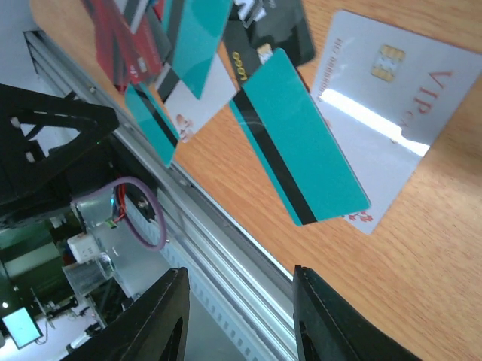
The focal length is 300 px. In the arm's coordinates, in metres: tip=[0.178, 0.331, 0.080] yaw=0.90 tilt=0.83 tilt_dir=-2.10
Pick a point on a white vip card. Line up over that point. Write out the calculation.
White vip card: pixel (390, 86)
Spot straight below the gripper: (358, 195)
Gap right in the image ≈ 0.003 m
Gap up in the image ≈ 0.051 m
Image right, in the arm's axes = (cos(yaw), sin(yaw)) = (cos(0.90), sin(0.90)) = (0.622, 0.783)
Image up, in the arm's axes = (-sin(yaw), cos(yaw)) = (-0.783, 0.622)
Move = gap right * image right + gap up * image up = 0.003 * (0.622, 0.783) + 0.051 * (-0.783, 0.622) = (-0.038, 0.034) m
Goal = tip + move = (0.178, 0.331) + (-0.038, 0.034) = (0.140, 0.365) m
Distance to move = sqrt((-0.038)^2 + 0.034^2) = 0.051 m
Lined up before moving (within 0.02 m)? 0.051 >= 0.02, so no
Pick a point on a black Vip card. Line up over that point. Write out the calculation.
Black Vip card: pixel (261, 26)
Spot straight below the gripper: (358, 195)
Gap right in the image ≈ -0.062 m
Gap up in the image ≈ 0.067 m
Image right, in the arm's axes = (cos(yaw), sin(yaw)) = (cos(0.90), sin(0.90)) = (0.622, 0.783)
Image up, in the arm's axes = (-sin(yaw), cos(yaw)) = (-0.783, 0.622)
Move = gap right * image right + gap up * image up = -0.062 * (0.622, 0.783) + 0.067 * (-0.783, 0.622) = (-0.091, -0.007) m
Goal = tip + move = (0.178, 0.331) + (-0.091, -0.007) = (0.087, 0.324) m
Distance to move = sqrt((-0.091)^2 + (-0.007)^2) = 0.091 m
Lined up before moving (within 0.02 m)? 0.091 >= 0.02, so no
